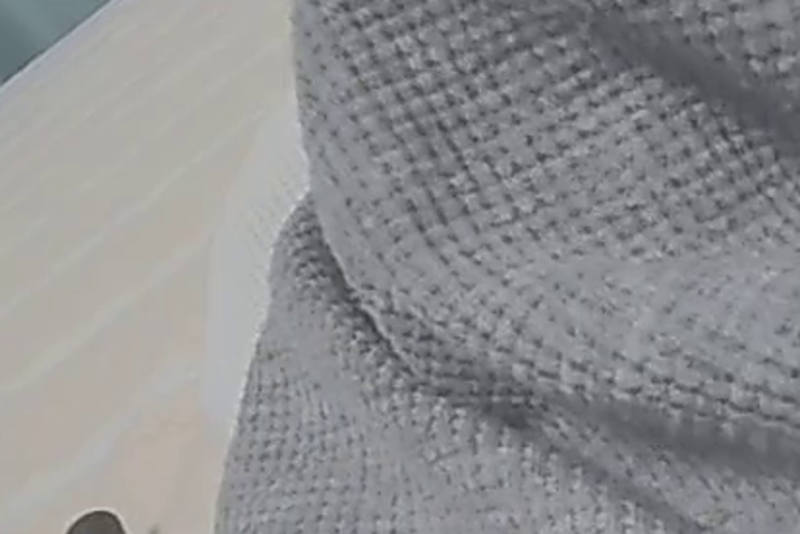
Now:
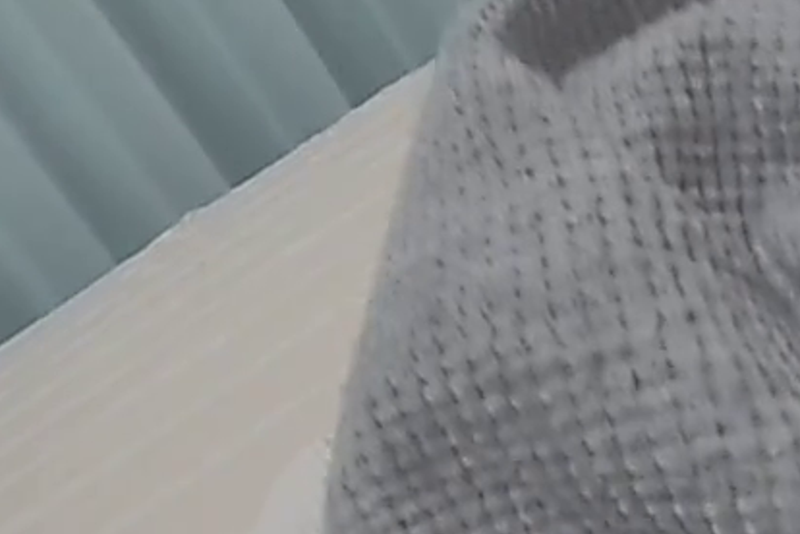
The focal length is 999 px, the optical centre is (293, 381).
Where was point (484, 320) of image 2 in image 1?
out of view
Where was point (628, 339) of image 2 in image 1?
out of view
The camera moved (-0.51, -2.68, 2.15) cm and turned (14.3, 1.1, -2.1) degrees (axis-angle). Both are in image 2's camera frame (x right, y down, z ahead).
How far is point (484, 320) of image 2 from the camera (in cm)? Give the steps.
In image 1: out of view, so can't triangulate
Depth ≈ 9.2 cm
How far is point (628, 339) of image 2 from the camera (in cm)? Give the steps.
In image 1: out of view, so can't triangulate
Depth ≈ 8.7 cm
